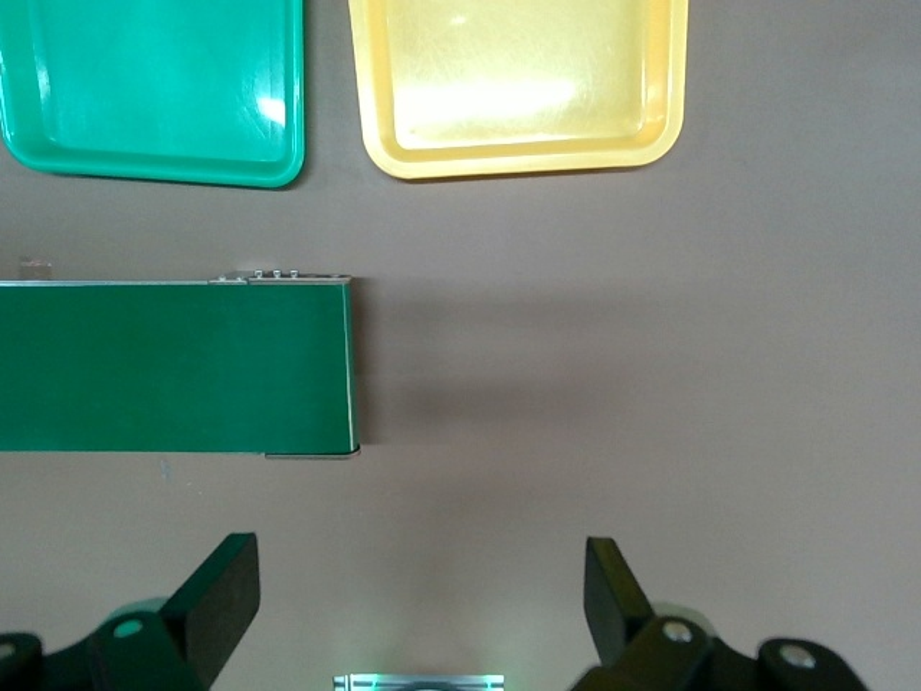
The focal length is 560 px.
- In a 180-degree rotated copy of this photo, is the gripper to the right of the long dark-green conveyor @ (174, 367)?
- No
- In the camera's view, shifting the gripper which way, left or right, would narrow the sideways gap to the long dark-green conveyor @ (174, 367)?
- Left
